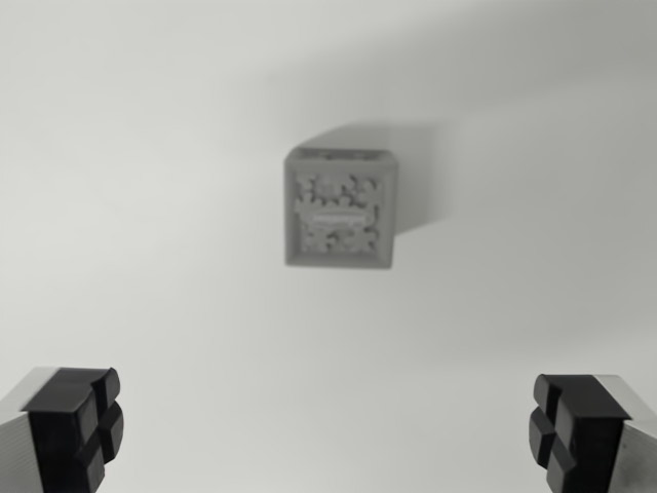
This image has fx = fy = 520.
Which sits closer to the camera, the spot at pixel (140, 464) or the spot at pixel (631, 192), in this frame?
Answer:
the spot at pixel (631, 192)
Camera-to-spot at pixel (539, 73) range? Roughly is fine.
Answer:
282 millimetres
what is distance of the spot at pixel (154, 74) to the camera
Roughly is fine.
Answer:
284 millimetres
